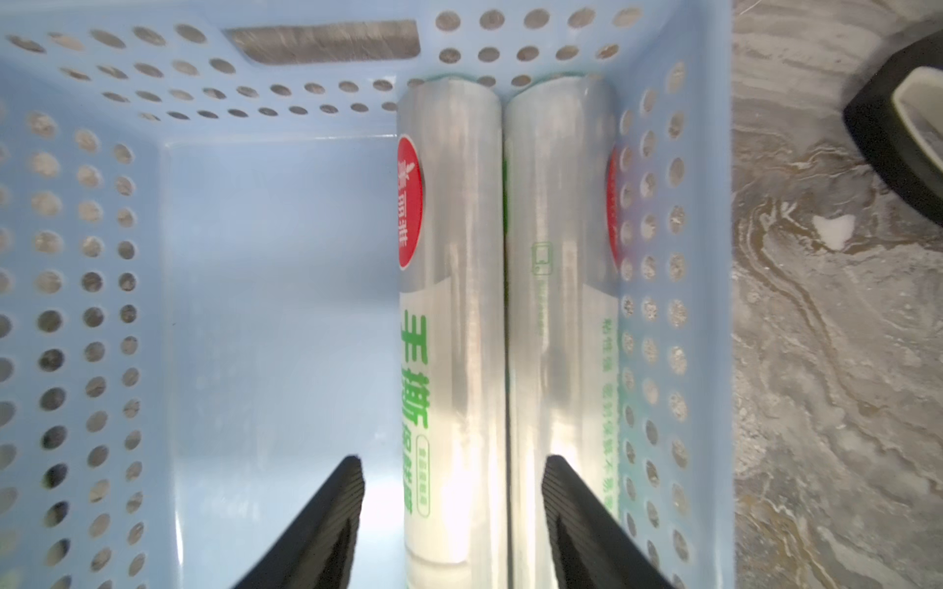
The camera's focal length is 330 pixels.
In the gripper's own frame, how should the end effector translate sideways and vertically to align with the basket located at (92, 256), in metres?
Left by 0.168 metres, up by 0.033 metres.

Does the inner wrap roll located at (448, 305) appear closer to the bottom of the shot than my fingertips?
No.

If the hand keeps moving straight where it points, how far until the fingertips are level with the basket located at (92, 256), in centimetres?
~7.7 centimetres.

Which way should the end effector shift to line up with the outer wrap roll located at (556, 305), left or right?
Right.

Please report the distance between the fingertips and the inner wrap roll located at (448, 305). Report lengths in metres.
~0.061 metres.

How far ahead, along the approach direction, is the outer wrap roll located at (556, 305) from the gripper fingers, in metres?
~0.055 metres.

